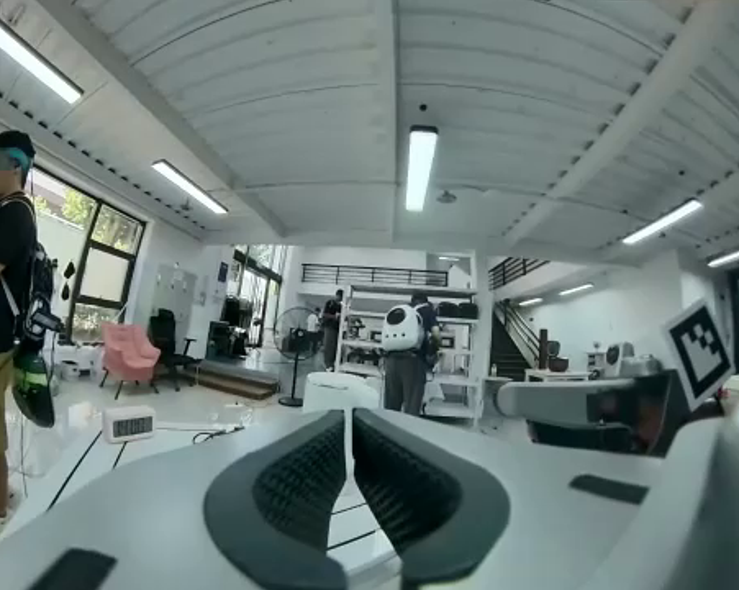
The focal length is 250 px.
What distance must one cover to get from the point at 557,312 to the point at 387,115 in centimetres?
580.3

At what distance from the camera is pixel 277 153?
2262 mm

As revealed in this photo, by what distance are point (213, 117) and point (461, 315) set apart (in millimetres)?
3669

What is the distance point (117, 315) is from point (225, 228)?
246.3 centimetres

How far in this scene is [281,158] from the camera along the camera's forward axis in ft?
7.669

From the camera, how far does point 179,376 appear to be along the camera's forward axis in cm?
327.6

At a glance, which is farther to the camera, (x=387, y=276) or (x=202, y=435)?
(x=387, y=276)

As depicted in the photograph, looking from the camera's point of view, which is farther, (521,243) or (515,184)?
(521,243)

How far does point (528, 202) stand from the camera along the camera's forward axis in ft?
9.138

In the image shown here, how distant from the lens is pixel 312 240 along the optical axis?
4109 millimetres

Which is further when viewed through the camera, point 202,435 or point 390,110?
point 390,110

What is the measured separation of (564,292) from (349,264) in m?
5.012

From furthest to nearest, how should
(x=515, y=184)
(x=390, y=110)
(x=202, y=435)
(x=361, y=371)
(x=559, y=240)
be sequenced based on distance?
(x=559, y=240), (x=361, y=371), (x=515, y=184), (x=390, y=110), (x=202, y=435)

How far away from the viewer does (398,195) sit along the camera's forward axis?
296.9 centimetres

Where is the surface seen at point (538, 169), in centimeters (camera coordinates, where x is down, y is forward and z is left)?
(-128.9, 217.4, -177.1)

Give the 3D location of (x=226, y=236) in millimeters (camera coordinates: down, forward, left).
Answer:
(-1118, 4191, 2694)

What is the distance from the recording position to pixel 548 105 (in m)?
1.419

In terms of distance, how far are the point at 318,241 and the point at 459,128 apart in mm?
2838

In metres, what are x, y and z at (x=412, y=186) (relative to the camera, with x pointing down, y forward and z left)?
(-1.008, 2.183, -0.404)

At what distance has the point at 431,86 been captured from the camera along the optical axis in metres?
1.461

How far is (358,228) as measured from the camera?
402.4cm

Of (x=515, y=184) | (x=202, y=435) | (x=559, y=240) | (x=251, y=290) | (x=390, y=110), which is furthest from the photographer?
(x=251, y=290)

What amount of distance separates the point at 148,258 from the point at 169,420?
2.760 metres
